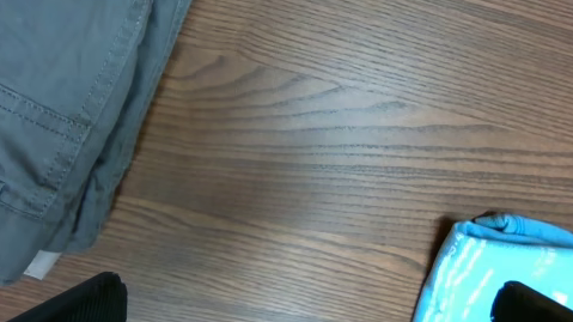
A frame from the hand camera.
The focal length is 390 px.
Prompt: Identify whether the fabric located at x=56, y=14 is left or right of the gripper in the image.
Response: I'm going with left.

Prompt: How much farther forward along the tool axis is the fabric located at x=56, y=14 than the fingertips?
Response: About 13.8 cm, forward only.

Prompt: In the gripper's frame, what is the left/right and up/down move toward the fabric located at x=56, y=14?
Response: Go 13.0 cm to the left and 5.1 cm up.

